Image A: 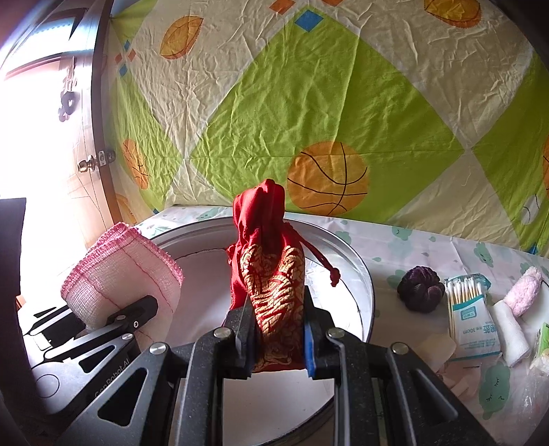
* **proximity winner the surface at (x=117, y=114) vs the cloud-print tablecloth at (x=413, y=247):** The cloud-print tablecloth at (x=413, y=247)
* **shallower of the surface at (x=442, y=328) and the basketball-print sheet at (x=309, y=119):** The surface at (x=442, y=328)
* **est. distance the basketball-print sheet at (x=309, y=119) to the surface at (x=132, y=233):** 295 mm
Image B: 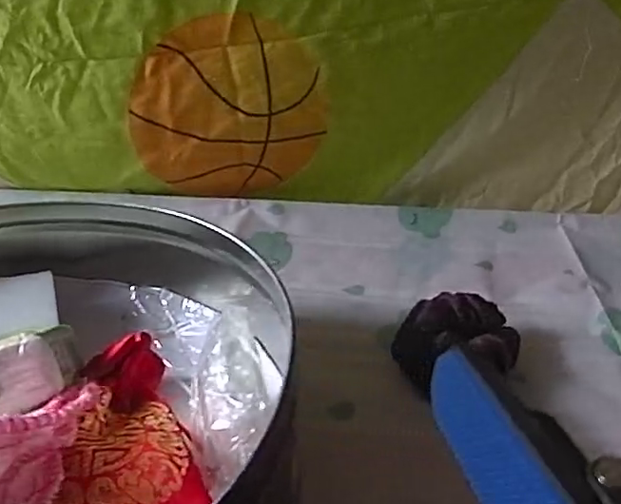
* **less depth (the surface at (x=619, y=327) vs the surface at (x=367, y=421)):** The surface at (x=367, y=421)
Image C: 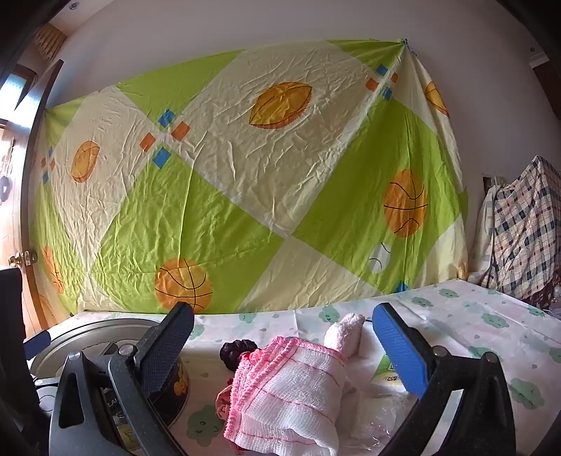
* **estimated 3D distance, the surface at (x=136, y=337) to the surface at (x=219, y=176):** 365 mm
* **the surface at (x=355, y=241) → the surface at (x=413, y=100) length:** 434 mm
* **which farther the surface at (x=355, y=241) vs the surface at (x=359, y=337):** The surface at (x=355, y=241)
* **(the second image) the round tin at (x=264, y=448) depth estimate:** 147 mm
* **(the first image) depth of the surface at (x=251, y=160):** 390 mm
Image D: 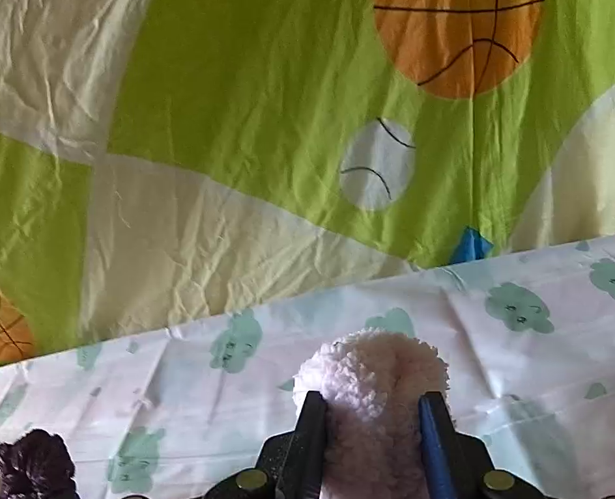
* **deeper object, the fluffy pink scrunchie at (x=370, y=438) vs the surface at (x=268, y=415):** The surface at (x=268, y=415)
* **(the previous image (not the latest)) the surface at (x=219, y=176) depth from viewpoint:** 410 mm
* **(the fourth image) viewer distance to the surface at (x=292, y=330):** 301 mm
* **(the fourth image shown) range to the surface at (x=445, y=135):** 279 mm
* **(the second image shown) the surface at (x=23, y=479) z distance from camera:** 140 mm
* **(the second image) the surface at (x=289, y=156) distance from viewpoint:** 422 mm
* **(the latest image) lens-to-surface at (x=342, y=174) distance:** 301 mm
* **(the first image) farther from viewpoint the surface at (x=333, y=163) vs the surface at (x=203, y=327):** The surface at (x=333, y=163)
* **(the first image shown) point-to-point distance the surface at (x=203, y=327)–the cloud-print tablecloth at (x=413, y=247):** 321 mm
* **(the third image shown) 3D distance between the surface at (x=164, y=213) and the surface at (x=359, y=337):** 435 mm
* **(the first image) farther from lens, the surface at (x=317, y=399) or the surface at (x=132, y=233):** The surface at (x=132, y=233)
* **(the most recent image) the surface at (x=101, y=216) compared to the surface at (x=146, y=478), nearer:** The surface at (x=146, y=478)
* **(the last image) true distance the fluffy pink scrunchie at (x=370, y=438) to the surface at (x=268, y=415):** 147 mm
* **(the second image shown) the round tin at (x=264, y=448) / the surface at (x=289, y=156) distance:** 301 mm
